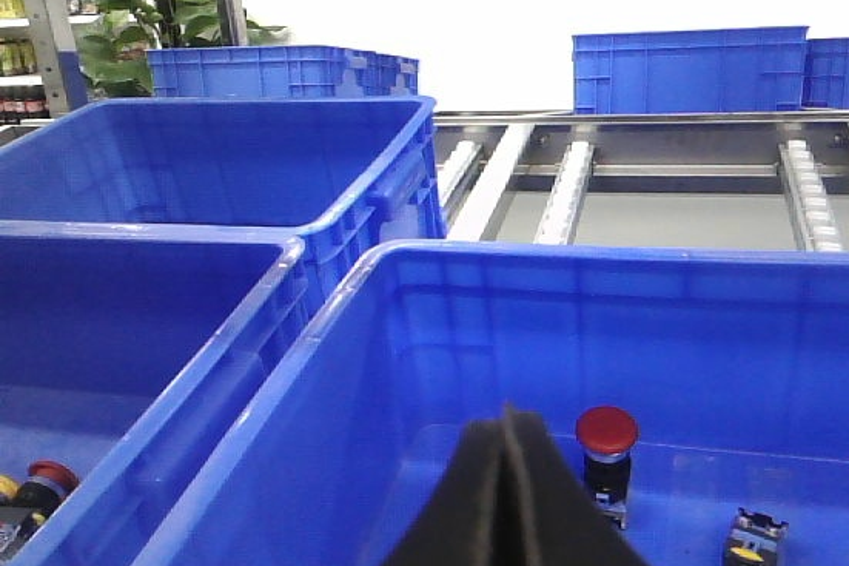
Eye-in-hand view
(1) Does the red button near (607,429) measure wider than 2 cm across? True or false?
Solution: True.
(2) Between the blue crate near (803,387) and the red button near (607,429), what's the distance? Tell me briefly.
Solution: Close to 13.9 cm.
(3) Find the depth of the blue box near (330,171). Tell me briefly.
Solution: Close to 87.4 cm.
